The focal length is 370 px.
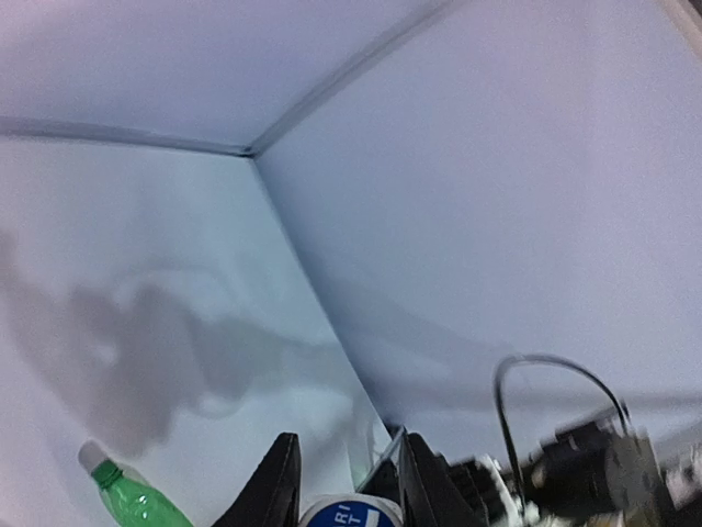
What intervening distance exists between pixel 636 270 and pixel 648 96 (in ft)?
1.07

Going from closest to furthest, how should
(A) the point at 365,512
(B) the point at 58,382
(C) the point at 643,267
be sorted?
(A) the point at 365,512 < (B) the point at 58,382 < (C) the point at 643,267

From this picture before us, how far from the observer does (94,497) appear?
0.876 ft

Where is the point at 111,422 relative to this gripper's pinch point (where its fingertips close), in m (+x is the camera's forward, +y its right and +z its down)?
(0.236, -0.262, 0.128)

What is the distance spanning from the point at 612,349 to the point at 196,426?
71.0 cm

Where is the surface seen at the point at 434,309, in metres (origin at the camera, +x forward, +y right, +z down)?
(0.719, 0.171, 0.100)

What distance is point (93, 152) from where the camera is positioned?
0.46m

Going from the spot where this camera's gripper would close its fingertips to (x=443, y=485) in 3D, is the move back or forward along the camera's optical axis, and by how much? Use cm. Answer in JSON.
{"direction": "back", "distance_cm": 2.5}

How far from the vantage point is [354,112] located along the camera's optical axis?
750 millimetres

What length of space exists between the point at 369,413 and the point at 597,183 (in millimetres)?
625

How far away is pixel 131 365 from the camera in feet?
1.26

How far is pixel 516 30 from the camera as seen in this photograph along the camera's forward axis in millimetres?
583

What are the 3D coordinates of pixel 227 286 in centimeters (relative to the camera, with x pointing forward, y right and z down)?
(58.2, -19.5, 4.5)

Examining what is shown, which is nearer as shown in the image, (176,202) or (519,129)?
(176,202)

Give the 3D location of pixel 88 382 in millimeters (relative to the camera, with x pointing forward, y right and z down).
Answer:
(328, -287, 137)

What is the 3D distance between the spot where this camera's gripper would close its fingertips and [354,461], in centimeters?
60.9

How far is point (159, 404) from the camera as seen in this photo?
1.280 feet

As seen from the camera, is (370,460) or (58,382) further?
(370,460)

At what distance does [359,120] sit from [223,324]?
0.49 meters

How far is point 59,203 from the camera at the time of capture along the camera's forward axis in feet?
1.26

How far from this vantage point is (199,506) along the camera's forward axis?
0.35 m

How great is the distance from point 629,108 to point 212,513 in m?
0.91

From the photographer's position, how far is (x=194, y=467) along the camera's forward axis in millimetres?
382

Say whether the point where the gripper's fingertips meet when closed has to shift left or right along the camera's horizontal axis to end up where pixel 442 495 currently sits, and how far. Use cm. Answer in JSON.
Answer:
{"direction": "right", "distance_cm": 1.9}

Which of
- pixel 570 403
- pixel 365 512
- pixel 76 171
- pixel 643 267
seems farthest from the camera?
pixel 570 403

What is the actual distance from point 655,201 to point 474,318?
1.373 ft

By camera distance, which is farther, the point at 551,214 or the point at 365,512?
the point at 551,214
